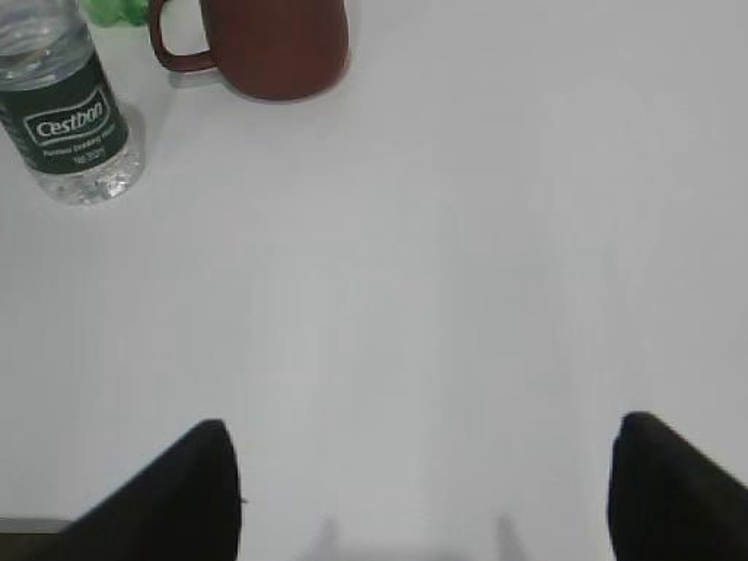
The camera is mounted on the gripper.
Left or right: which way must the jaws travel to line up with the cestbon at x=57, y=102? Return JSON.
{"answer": "left"}

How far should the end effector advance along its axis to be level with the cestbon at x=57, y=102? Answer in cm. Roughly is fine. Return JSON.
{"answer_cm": 27}

